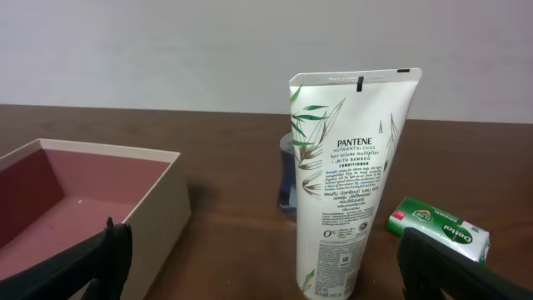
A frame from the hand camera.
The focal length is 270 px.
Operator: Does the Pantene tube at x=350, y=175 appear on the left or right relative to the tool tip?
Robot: Right
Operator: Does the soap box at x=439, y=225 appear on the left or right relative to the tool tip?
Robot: Right
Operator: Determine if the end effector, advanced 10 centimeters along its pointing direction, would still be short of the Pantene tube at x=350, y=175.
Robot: No
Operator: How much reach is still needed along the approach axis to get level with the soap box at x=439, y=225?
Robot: 6.2 inches
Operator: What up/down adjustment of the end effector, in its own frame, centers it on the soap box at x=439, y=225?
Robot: Down 4.8 inches
